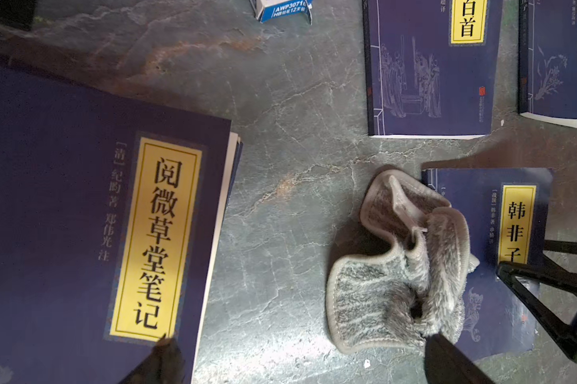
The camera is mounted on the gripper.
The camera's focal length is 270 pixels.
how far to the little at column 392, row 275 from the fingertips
approximately 15.7 cm
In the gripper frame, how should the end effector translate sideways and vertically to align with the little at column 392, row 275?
right: 7.6 cm, down: 7.3 cm
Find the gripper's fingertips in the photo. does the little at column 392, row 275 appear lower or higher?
higher
